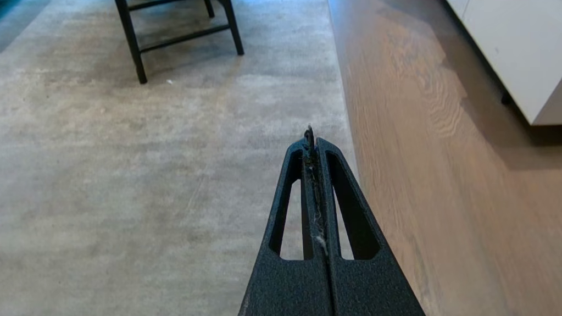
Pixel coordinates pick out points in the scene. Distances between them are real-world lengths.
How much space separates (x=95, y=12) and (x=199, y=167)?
1.235 meters

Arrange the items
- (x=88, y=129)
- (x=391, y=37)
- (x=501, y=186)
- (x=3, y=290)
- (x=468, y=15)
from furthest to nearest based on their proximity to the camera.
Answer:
(x=391, y=37) → (x=468, y=15) → (x=88, y=129) → (x=501, y=186) → (x=3, y=290)

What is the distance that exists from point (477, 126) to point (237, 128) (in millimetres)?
769

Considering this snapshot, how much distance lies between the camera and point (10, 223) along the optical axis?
0.959 meters

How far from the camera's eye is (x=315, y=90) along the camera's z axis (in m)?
1.276

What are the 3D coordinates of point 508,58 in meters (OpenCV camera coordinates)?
(0.686, -0.298, 1.063)

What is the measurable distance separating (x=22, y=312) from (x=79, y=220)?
249 mm

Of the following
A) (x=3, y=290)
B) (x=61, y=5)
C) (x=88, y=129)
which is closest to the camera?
(x=3, y=290)

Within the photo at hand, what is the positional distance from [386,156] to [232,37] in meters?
0.884

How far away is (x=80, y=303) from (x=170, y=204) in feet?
1.029

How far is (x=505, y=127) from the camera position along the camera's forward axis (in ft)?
3.646

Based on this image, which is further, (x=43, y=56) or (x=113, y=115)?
(x=43, y=56)

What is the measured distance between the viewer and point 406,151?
3.487 feet

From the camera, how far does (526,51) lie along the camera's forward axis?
98.1 cm

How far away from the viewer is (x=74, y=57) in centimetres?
150.5

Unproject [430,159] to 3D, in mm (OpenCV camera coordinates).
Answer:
(441, 5, 1042)

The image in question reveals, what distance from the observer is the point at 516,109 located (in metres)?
1.160

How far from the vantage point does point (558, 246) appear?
2.744 feet

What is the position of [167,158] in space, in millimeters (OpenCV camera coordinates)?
(-349, 4, 1091)

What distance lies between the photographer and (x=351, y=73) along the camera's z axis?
133.6 cm

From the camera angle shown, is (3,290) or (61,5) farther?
(61,5)

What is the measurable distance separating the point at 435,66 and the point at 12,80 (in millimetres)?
1662
